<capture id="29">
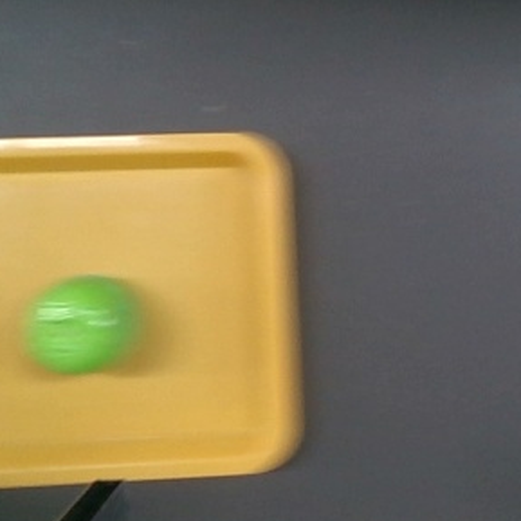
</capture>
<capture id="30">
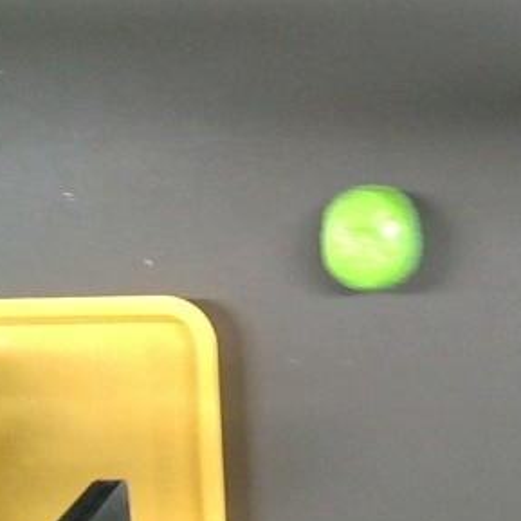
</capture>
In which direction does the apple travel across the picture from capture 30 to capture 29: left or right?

left

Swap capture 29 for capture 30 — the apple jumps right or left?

right

